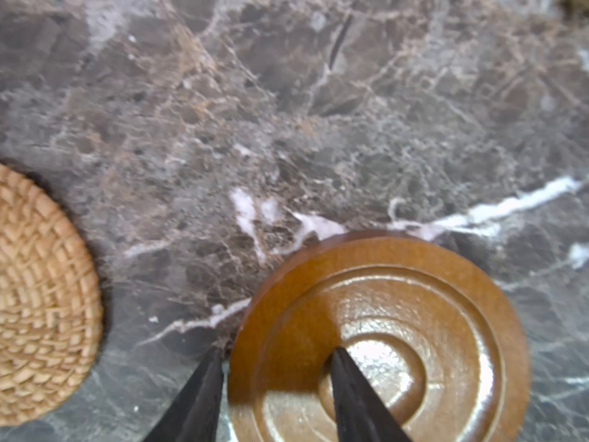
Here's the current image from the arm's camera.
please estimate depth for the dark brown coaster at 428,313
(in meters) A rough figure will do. 0.09
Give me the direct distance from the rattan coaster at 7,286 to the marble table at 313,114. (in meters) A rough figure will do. 0.13
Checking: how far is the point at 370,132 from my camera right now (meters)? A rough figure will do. 0.09
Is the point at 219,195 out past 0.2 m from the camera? No.
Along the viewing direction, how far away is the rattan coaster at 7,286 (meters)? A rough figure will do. 0.08
